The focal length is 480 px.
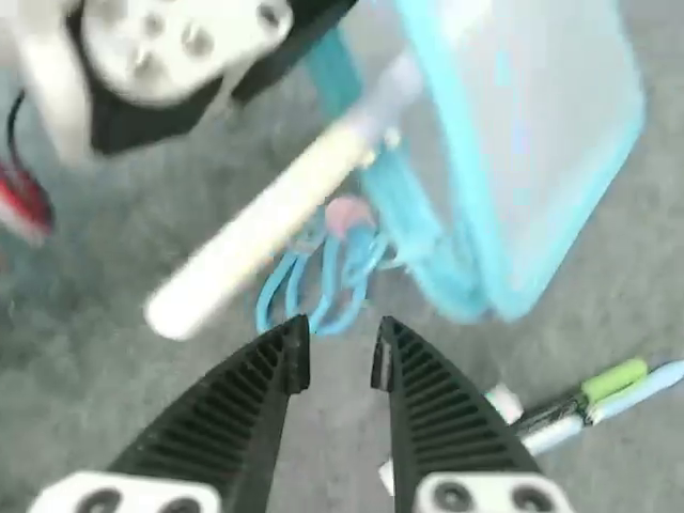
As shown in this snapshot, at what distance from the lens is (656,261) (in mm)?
295

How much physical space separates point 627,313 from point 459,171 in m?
0.220

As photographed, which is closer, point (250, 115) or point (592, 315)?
point (250, 115)

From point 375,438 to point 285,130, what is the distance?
17.0 centimetres

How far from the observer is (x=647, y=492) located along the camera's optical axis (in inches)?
11.91

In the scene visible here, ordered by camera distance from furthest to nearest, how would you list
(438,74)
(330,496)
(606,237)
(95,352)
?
(606,237) → (330,496) → (95,352) → (438,74)

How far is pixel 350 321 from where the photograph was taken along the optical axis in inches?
9.90

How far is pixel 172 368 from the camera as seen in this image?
23.8 centimetres

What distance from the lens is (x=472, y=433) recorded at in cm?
9.0

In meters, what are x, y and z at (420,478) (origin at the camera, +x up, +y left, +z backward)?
(-0.037, -0.011, -0.080)

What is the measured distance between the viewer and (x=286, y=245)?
0.805 ft

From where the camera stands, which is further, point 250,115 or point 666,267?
point 666,267

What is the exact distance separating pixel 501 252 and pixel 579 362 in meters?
0.182

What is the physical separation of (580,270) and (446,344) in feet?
0.304

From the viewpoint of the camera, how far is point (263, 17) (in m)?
0.098

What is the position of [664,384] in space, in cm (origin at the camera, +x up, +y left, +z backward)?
(-7.7, -18.9, -29.3)

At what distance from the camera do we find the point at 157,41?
8.2 cm

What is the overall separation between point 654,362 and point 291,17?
302 millimetres

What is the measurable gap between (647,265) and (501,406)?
0.416 feet

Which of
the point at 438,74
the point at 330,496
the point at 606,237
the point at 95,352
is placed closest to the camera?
the point at 438,74

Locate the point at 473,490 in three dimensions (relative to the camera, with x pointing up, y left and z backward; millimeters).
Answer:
(-36, -19, -75)

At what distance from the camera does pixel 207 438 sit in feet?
0.286

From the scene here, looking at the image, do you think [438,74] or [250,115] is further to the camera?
[250,115]
